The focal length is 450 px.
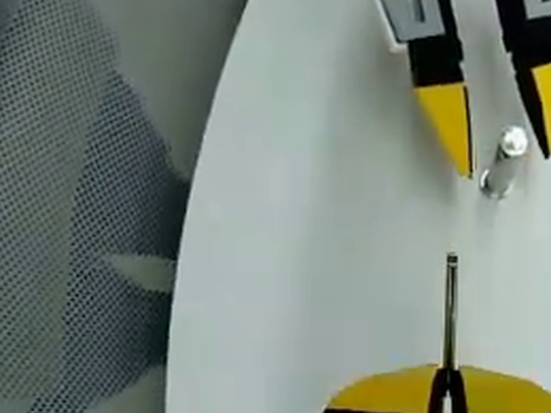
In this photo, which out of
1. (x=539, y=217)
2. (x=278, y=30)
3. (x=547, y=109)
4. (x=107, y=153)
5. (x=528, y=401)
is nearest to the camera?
(x=528, y=401)

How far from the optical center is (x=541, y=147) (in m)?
0.19

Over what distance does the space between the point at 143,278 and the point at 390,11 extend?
22.8cm

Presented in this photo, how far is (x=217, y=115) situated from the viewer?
0.30m

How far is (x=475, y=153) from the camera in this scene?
0.24 metres

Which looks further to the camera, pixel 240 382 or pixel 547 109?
pixel 240 382

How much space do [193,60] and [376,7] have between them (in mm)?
139

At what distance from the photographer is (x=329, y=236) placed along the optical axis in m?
0.25

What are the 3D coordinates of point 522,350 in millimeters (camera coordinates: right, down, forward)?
(123, 79, 200)

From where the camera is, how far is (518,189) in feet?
0.73

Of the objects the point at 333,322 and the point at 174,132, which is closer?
the point at 333,322

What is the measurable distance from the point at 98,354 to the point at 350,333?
0.534 ft

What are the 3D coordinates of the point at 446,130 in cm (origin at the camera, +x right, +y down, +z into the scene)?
(7.6, -3.4, 18.8)

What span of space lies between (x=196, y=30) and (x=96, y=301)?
20.1 cm

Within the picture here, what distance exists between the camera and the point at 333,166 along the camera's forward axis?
261 mm

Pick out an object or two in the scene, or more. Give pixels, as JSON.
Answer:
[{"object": "cotter pin", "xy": [450, 299]}]

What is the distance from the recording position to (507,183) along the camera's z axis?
0.21 meters

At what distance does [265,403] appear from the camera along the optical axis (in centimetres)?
23.8
